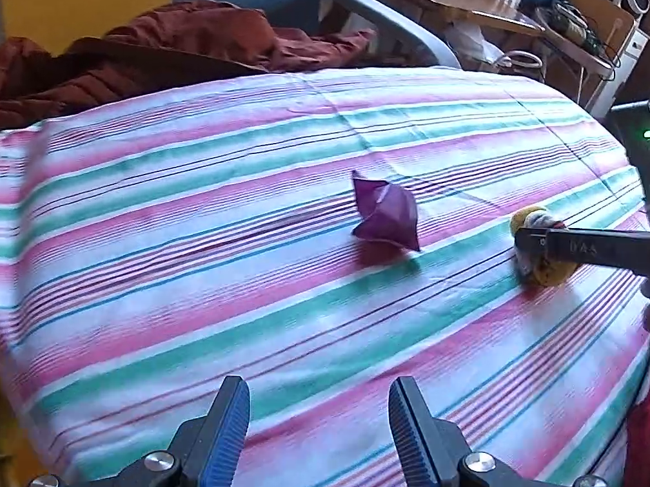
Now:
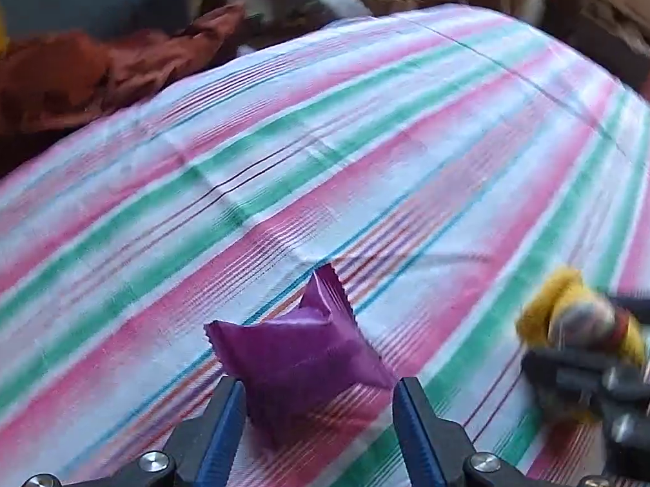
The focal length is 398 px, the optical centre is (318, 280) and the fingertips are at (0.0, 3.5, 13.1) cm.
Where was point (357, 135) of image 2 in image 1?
[439, 131]
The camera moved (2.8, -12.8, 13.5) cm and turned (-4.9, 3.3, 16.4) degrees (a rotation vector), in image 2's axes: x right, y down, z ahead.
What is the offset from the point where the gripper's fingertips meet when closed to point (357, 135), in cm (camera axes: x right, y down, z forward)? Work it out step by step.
Same point in image 1: (439, 131)
Lens distortion: too large to triangulate
Estimated depth ≈ 25.6 cm
Right of the camera ≈ 2.7 cm
Down from the camera ≈ -9.8 cm
Offset = (right, down, depth) − fingertips = (2.7, -9.8, 25.6) − (0.0, 3.5, 13.1) = (2.7, -13.3, 12.5) cm
Would closing now pinch that exact spot? no
